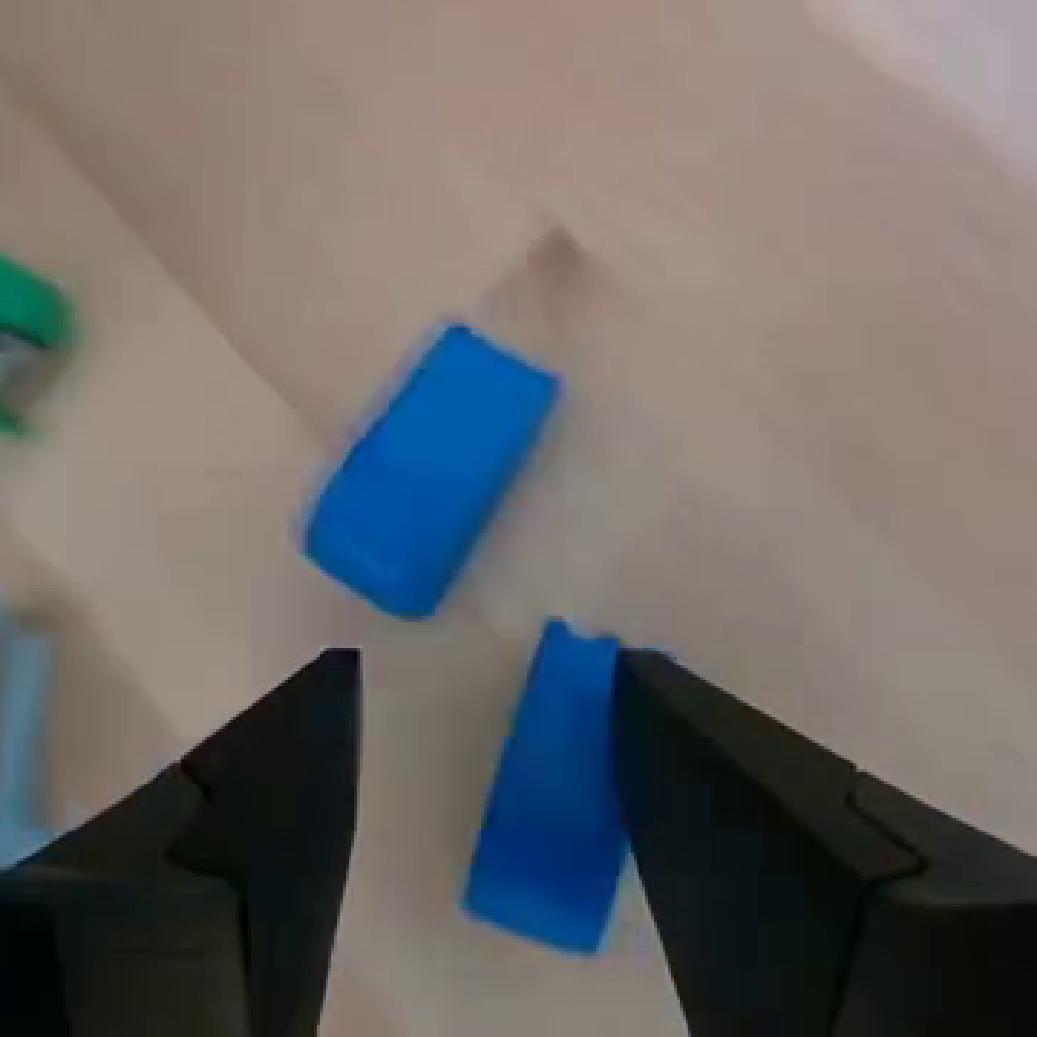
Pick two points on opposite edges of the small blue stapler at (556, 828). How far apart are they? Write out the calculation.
Physical size ~ 3.8 cm
Edges: (527, 938), (607, 638)
Apparent size = sqrt((607 - 527)**2 + (938 - 638)**2) = 310 px
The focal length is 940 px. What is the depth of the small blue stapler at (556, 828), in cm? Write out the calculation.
Depth = focal length * physical size / apparent size = 940 * 3.8 / 310 = 11.5 cm
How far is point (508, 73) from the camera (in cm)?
14.2
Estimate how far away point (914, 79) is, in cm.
12.8
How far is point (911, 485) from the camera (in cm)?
12.3
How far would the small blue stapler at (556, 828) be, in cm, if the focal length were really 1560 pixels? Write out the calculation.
Depth = focal length * physical size / apparent size = 1560 * 3.8 / 310 = 19.1 cm
